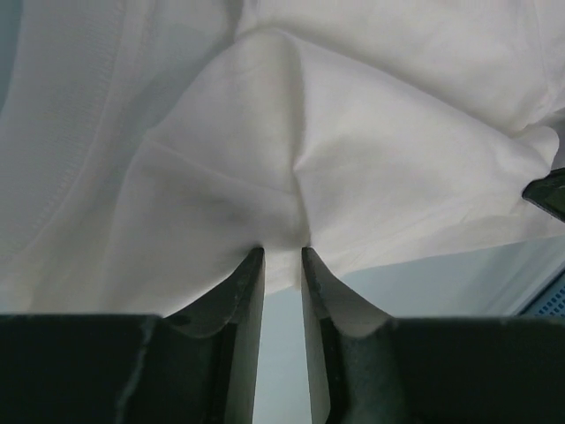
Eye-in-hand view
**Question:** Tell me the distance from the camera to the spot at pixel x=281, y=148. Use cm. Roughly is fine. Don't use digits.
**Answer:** thirteen centimetres

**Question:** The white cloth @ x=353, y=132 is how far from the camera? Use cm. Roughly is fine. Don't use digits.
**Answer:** fourteen centimetres

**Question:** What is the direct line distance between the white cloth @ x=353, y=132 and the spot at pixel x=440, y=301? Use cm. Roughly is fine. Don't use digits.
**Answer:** twenty-eight centimetres

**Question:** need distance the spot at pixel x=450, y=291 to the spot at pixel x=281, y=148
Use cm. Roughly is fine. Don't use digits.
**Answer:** twenty-nine centimetres

